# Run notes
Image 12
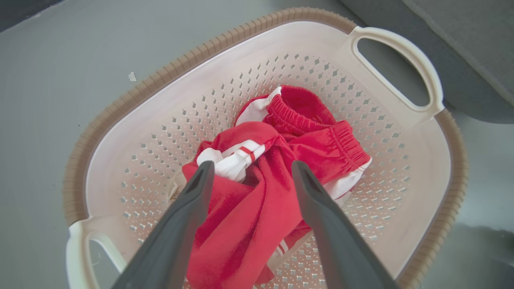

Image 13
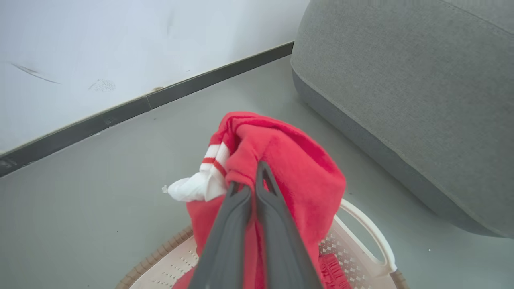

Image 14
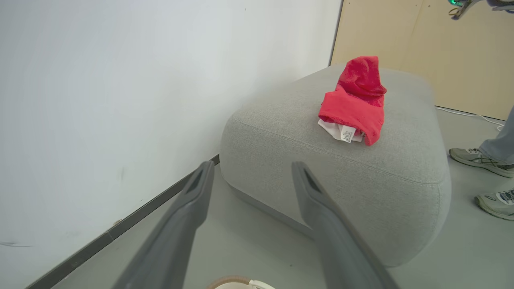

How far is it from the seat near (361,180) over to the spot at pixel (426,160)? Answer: 125 mm
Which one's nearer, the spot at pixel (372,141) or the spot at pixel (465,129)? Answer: the spot at pixel (372,141)
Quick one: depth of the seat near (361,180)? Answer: 369 mm
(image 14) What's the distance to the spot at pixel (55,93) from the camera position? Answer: 362 mm
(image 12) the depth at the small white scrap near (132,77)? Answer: 327 mm
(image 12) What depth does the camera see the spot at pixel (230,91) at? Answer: 209 mm
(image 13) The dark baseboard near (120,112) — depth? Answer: 457 mm
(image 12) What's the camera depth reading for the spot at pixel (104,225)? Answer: 149 mm
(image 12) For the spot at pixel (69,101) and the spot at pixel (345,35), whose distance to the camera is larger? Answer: the spot at pixel (69,101)
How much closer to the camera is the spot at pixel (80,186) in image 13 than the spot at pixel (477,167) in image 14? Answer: 512 mm
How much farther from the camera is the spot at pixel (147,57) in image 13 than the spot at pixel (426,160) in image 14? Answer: 61 mm
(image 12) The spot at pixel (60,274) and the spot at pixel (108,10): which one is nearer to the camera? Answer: the spot at pixel (60,274)
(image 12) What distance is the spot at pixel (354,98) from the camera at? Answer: 204 mm
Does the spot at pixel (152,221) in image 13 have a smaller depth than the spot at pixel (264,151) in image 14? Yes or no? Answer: yes
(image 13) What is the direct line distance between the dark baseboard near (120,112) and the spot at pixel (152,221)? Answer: 273 mm
